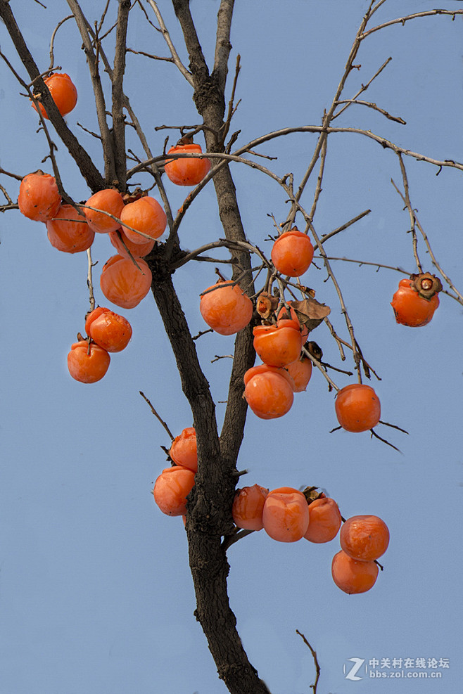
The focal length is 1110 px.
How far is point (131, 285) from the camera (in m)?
1.43
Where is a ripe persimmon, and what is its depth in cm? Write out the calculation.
Location: (268, 391)
Opposite edges: (257, 366), (281, 416)
Size in the image = √((281 − 257)² + (416 − 366)²) = 55 px
True size ≈ 7.2 cm
Depth = focal length × true size ÷ size in the image = 1110 × 7.2 ÷ 55 = 145.3 cm
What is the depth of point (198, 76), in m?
1.86
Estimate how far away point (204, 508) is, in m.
1.62
